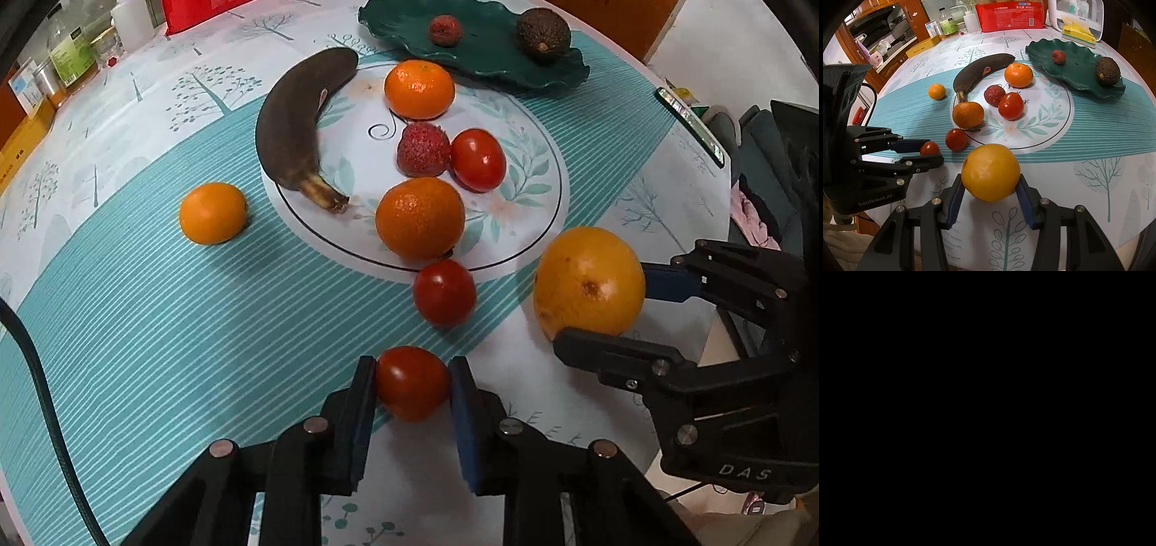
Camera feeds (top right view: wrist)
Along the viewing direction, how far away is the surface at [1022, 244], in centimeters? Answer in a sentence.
The depth of the surface at [1022, 244] is 9.9 centimeters.
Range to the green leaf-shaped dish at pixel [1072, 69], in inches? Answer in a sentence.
The camera is separated from the green leaf-shaped dish at pixel [1072, 69] by 7.5 inches.
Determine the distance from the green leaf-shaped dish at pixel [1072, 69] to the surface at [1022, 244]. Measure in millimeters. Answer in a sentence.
Measured in 3D, the distance from the green leaf-shaped dish at pixel [1072, 69] to the surface at [1022, 244] is 309 millimeters.
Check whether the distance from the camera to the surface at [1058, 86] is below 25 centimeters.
Yes
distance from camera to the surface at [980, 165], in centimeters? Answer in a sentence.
The camera is separated from the surface at [980, 165] by 9.2 centimeters.
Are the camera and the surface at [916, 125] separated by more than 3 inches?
Yes
